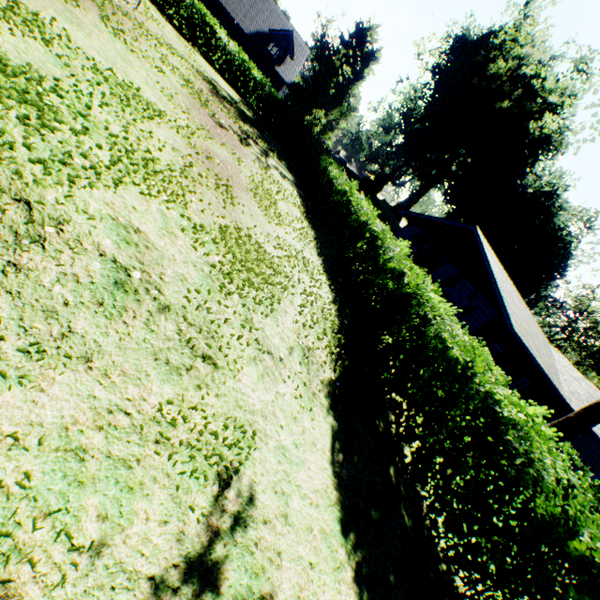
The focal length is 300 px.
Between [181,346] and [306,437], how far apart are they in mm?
2851

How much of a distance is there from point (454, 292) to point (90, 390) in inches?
671

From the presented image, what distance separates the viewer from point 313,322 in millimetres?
7160

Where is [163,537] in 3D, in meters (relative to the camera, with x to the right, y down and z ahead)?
(-1.37, 2.39, 3.02)

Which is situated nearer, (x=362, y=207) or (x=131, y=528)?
(x=131, y=528)

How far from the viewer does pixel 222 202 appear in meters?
7.33

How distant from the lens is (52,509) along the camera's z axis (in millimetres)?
2547

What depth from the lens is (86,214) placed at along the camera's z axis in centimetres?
378

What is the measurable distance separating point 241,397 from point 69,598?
2.71m

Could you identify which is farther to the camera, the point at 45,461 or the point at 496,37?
the point at 496,37

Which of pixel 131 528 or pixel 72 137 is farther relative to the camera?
pixel 72 137

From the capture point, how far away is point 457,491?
5523 mm

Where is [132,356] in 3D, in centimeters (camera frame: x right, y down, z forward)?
(-213, 72, 381)

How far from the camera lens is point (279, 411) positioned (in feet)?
17.2

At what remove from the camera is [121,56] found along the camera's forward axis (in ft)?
29.9

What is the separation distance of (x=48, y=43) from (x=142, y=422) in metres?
7.82

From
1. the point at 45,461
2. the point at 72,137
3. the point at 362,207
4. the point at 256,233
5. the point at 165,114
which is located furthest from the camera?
the point at 362,207

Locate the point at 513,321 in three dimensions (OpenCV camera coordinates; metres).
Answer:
(9.70, 0.96, 13.64)

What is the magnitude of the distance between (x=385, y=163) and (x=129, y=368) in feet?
264

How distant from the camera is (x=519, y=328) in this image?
14398mm

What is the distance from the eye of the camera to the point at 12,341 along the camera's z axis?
309 cm

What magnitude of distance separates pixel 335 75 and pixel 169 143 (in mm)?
65045

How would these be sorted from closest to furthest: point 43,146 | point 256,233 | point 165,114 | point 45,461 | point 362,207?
point 45,461 < point 43,146 < point 256,233 < point 165,114 < point 362,207
